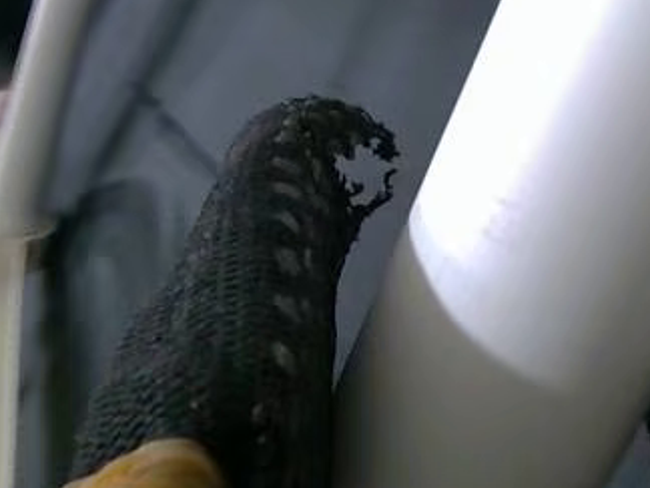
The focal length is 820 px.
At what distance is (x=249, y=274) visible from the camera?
0.065 m

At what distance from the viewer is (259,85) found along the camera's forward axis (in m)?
0.364

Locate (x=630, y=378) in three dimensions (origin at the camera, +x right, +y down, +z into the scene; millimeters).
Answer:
(25, 11, 66)

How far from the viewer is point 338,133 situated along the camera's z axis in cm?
8.5

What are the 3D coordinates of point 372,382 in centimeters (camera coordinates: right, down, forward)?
(0.4, 1.2, 7.5)

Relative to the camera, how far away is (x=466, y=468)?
70mm

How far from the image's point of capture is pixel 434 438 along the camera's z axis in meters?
0.070

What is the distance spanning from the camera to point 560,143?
0.203ft

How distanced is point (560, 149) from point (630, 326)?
1.5cm

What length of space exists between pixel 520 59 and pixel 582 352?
0.024 meters

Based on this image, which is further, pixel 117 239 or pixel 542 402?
pixel 117 239

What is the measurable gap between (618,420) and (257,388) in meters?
0.031

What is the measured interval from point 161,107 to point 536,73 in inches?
16.48

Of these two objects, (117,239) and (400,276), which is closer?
(400,276)

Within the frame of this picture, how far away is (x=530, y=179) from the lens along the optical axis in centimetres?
6.3

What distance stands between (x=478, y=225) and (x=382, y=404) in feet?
0.061

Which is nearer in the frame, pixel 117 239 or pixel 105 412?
pixel 105 412

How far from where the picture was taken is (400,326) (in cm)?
7.3

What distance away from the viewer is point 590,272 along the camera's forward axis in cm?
6.2

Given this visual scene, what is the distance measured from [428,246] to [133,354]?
25 mm

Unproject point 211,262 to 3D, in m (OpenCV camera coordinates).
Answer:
(-0.009, 0.001, 0.067)
